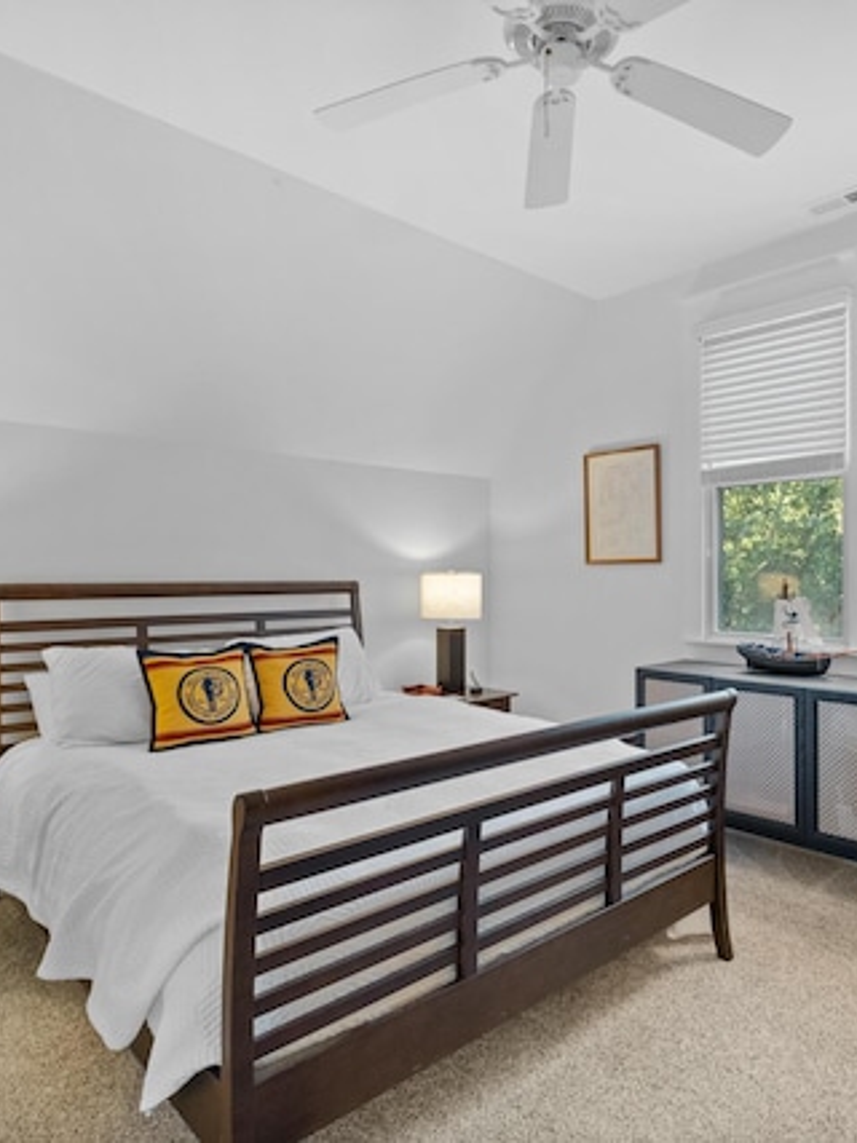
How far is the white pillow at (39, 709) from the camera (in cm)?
306.1
